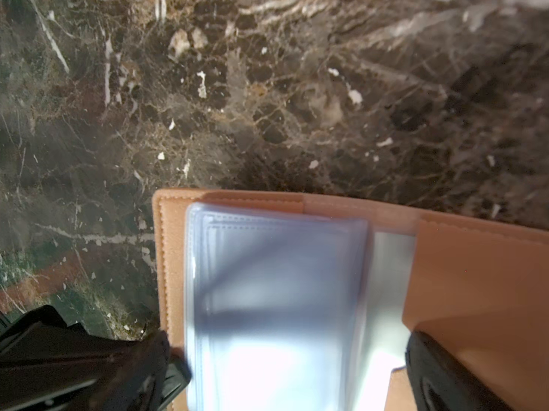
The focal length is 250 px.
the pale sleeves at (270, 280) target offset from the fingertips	left by 0.2 in, up by 0.7 in and forward by 0.5 in
